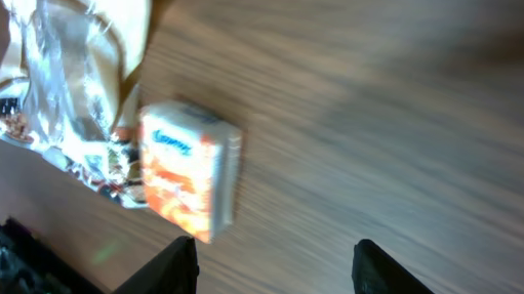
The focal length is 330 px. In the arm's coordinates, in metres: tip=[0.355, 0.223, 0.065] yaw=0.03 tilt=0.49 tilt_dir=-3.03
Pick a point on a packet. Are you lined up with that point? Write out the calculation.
Packet: pixel (189, 140)
Going straight down, the gripper lands at: (353, 145)
Offset right in the image ≈ -0.077 m
Offset up in the image ≈ -0.005 m
Image right, in the arm's axes = (cos(yaw), sin(yaw)) = (cos(0.03), sin(0.03)) = (1.000, 0.030)
Image up, in the arm's axes = (-sin(yaw), cos(yaw)) = (-0.030, 1.000)
Move = offset right × image right + offset up × image up = -0.077 × (1.000, 0.030) + (-0.005) × (-0.030, 1.000) = (-0.077, -0.007) m
New position = tip + move = (0.355, 0.223) + (-0.077, -0.007) = (0.278, 0.216) m
Length of the move = √((-0.077)² + (-0.007)²) = 0.077 m
Lined up (within 0.02 m)? 0.077 ≥ 0.02, so no
